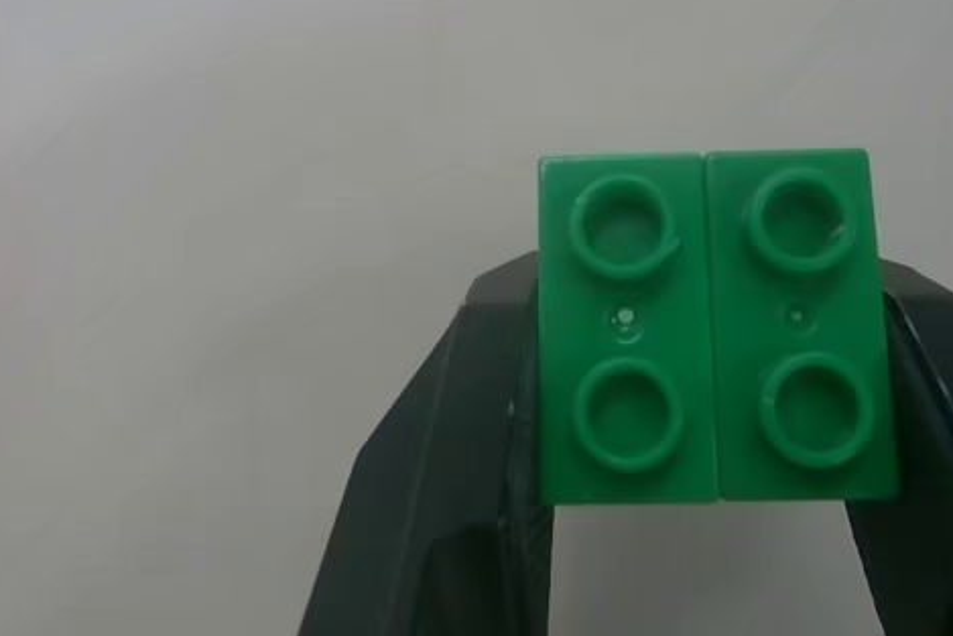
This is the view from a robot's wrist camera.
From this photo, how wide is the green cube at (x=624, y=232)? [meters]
0.016 meters

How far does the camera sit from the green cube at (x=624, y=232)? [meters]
0.079 meters

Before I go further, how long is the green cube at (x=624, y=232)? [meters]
0.033 meters

